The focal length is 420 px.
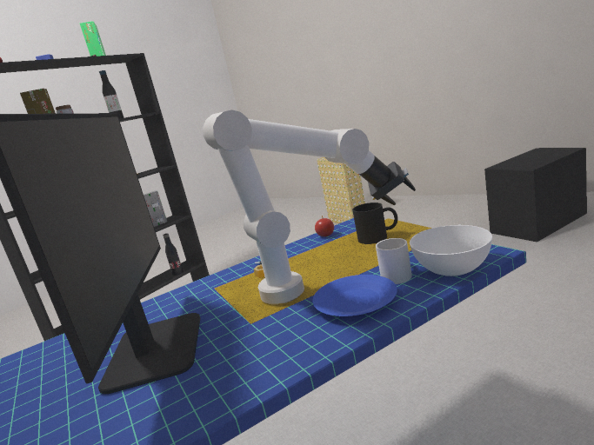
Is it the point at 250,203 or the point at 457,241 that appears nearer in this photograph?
the point at 250,203

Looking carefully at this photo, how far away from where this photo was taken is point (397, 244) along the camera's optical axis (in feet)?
3.040

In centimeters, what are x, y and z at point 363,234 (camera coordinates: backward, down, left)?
(-114.0, 3.2, -18.0)

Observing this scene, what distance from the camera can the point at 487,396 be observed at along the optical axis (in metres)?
1.400

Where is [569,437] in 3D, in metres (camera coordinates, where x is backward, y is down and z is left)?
(-1.193, 0.614, -0.776)

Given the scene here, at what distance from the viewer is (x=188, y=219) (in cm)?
233.7

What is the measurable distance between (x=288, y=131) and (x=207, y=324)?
443mm

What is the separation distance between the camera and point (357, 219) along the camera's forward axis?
1.139 metres

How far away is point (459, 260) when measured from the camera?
0.813 m

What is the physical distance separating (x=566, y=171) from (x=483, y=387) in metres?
1.632

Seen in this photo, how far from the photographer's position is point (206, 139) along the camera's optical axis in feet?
2.803

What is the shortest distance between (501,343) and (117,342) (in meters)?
1.412

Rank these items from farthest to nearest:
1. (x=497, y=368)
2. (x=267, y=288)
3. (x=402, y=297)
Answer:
1. (x=497, y=368)
2. (x=267, y=288)
3. (x=402, y=297)

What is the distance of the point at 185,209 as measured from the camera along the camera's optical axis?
2.320 m

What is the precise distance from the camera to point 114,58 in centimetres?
200.1

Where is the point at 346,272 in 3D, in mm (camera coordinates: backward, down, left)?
(-998, 119, -118)

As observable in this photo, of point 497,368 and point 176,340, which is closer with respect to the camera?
point 176,340

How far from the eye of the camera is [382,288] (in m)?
0.865

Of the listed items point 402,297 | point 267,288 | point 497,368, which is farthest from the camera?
point 497,368

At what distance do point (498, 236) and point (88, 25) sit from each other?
251.7 centimetres

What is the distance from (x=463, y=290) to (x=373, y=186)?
1.107 feet

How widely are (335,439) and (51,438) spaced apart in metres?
0.951
